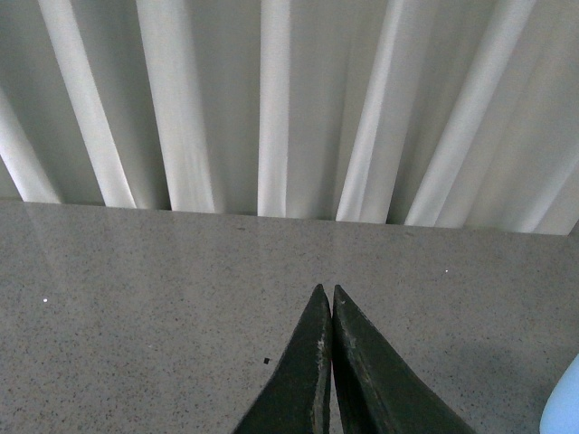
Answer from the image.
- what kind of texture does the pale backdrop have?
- tall vertical folds
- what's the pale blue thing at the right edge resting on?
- the grey tabletop
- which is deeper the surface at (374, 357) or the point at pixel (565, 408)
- the point at pixel (565, 408)
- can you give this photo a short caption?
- black gripper over a mostly bare surface
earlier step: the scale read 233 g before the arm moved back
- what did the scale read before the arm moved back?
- 233 g
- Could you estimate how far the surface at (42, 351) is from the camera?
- around 386 millimetres
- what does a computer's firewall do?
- it filters network traffic to block unwanted connections.
